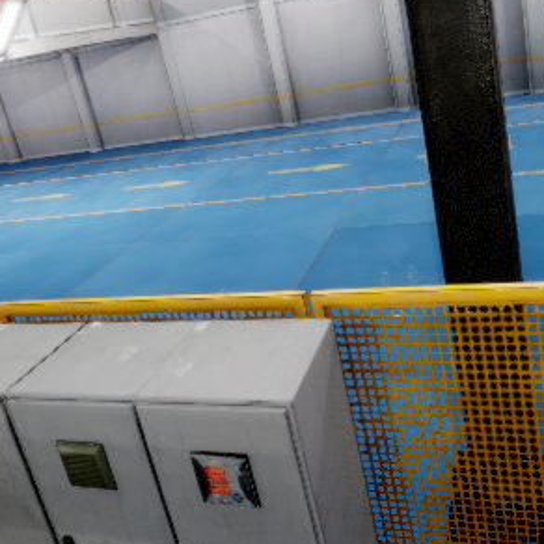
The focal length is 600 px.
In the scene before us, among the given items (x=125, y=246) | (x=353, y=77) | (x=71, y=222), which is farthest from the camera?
(x=353, y=77)

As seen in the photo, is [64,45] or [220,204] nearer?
[220,204]

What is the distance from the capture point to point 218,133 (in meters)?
20.7

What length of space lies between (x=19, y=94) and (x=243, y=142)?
10.4 m

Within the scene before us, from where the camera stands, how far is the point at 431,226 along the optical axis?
9.20 meters

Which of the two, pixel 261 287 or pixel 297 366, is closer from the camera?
pixel 297 366

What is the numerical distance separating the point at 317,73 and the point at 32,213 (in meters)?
9.44

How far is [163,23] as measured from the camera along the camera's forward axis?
19.5 meters

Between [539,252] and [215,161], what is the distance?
36.1 feet

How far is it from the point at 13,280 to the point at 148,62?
39.8 ft

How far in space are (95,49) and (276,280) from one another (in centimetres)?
1605

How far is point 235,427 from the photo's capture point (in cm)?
243

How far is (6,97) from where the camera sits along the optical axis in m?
23.5

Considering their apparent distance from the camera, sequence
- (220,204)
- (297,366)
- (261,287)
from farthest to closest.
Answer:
(220,204)
(261,287)
(297,366)

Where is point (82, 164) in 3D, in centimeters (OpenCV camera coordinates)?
(-651, -384, 2080)

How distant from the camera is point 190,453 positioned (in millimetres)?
2556

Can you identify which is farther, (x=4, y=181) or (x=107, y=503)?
(x=4, y=181)

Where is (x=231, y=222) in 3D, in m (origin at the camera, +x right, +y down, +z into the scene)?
(-0.75, -1.02, 11.50)

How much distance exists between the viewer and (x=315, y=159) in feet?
48.1

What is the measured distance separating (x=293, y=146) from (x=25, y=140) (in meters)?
13.0

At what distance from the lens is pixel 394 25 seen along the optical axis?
16792 millimetres

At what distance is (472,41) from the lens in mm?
2919

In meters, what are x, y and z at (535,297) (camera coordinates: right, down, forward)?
(1.14, 0.10, 2.54)
